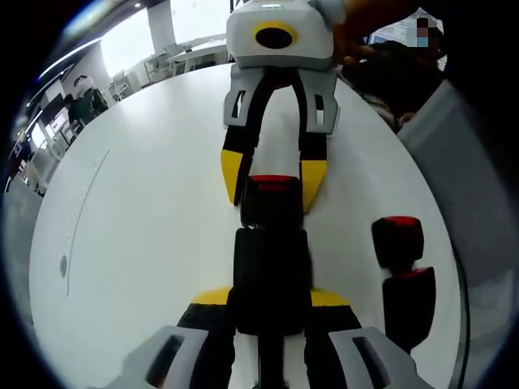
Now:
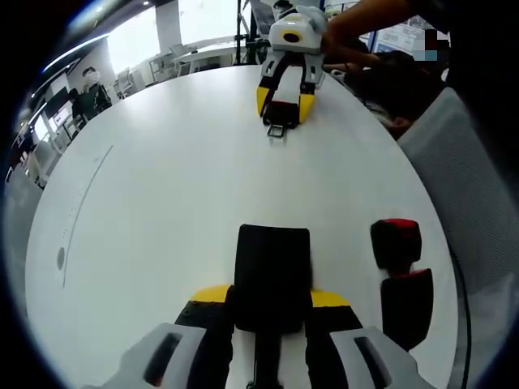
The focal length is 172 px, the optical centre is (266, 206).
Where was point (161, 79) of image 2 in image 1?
[157, 79]
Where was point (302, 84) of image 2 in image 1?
moved
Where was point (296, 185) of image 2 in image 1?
hidden
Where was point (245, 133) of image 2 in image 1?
hidden
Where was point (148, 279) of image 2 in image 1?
[151, 283]
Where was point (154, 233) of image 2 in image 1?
[155, 238]
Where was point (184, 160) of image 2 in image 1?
[182, 161]
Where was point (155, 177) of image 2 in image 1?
[153, 180]
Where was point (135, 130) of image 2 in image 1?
[132, 133]
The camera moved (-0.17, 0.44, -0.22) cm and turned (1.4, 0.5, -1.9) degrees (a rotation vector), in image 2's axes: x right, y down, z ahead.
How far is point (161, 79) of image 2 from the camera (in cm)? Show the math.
In image 1: (157, 79)
Lens distortion: too large to triangulate
Depth ≈ 251.0 cm
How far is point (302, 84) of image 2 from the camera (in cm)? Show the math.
In image 1: it moved, so can't triangulate
Depth ≈ 21.0 cm
